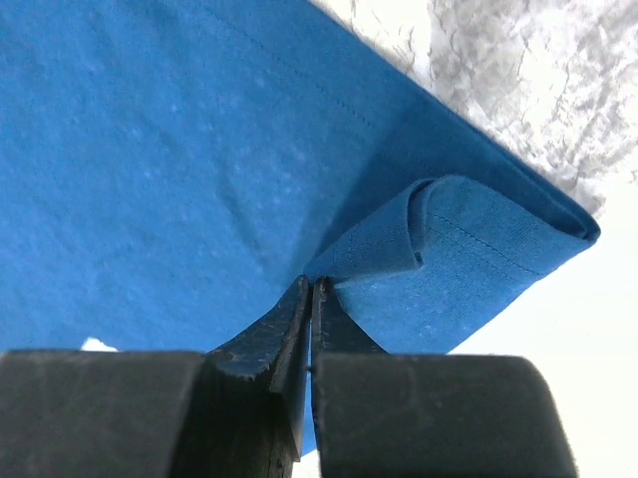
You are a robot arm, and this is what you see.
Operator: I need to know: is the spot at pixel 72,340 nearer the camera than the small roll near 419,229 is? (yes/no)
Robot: no
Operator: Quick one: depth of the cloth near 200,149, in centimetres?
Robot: approx. 15.8 cm
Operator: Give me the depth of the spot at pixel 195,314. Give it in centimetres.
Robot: approx. 22.9 cm
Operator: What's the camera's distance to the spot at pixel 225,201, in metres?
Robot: approx. 0.173 m
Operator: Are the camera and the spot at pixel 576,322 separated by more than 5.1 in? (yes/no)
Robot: yes
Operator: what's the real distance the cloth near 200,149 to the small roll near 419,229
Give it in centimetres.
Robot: approx. 9.2 cm
